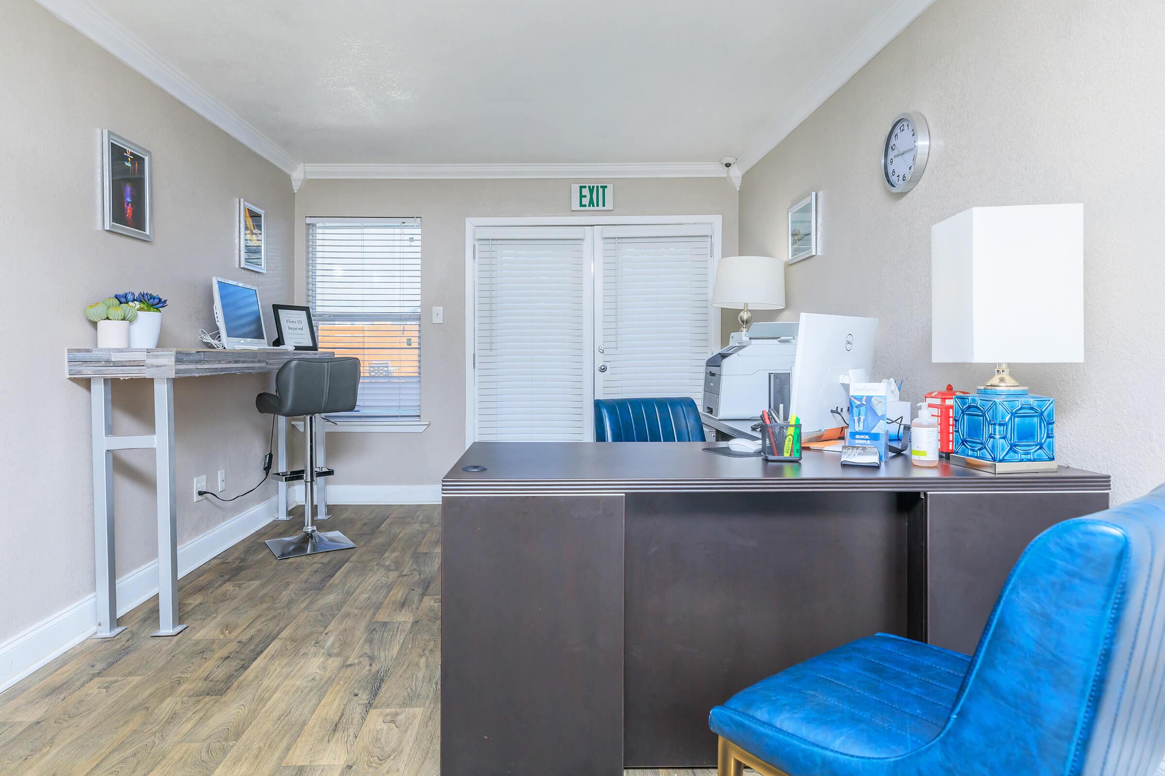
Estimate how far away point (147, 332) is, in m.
2.549
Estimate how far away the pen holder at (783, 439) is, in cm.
177.1
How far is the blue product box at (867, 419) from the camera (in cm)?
175.4
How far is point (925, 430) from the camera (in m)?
1.687
